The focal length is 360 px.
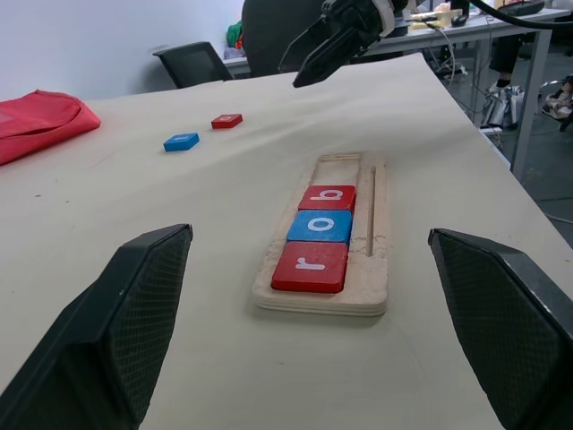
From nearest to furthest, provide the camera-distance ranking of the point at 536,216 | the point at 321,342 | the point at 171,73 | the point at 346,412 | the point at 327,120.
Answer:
the point at 346,412 < the point at 321,342 < the point at 536,216 < the point at 327,120 < the point at 171,73

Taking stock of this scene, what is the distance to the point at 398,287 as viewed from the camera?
0.149 metres

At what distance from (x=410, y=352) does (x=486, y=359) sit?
0.158 ft

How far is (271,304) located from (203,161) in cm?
20.7

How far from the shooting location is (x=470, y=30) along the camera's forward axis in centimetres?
124.1

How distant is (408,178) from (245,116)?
26.6cm

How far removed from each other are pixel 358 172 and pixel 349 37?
0.478 feet

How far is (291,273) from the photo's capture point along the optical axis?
0.149 m

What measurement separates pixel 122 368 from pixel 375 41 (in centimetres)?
33.0

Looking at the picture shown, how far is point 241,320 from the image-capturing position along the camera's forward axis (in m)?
0.147

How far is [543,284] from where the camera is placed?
65mm

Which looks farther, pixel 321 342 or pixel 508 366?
pixel 321 342

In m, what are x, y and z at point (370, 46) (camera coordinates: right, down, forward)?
(0.076, -0.154, 0.314)

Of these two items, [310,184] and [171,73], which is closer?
[310,184]

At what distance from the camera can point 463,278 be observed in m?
0.084

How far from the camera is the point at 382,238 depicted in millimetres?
167

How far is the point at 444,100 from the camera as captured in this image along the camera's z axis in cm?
35.9

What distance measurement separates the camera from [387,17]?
0.295m

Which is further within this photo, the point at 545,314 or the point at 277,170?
the point at 277,170

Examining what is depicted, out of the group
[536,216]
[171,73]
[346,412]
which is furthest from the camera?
[171,73]

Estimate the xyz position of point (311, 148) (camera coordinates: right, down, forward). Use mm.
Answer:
(22, -59, 304)

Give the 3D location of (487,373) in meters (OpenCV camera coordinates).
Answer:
(0.043, 0.033, 0.074)
